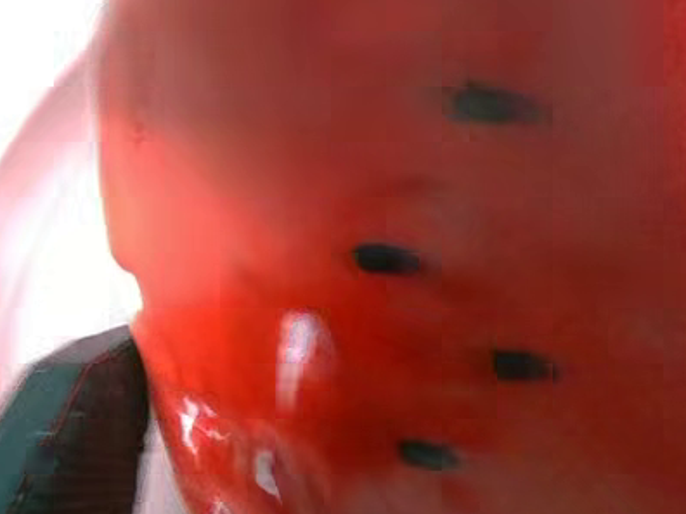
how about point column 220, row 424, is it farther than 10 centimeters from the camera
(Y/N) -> N
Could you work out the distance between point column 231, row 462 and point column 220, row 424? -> 0.5 centimeters
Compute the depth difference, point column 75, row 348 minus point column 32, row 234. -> -4.5 centimeters
